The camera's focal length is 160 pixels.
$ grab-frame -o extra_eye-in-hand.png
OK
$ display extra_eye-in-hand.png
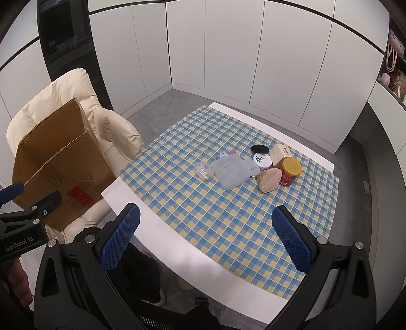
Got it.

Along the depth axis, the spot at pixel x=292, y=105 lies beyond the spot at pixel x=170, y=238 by 28 inches.
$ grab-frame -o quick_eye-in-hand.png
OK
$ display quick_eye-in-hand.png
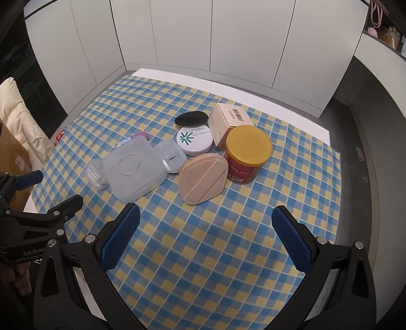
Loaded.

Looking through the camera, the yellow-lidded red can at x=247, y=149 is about 7 inches away.
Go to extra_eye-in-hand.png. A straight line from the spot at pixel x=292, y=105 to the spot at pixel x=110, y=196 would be 51 inches long.
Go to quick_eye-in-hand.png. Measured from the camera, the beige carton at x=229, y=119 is 8 inches away.
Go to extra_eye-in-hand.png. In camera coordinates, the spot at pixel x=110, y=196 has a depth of 14 inches.
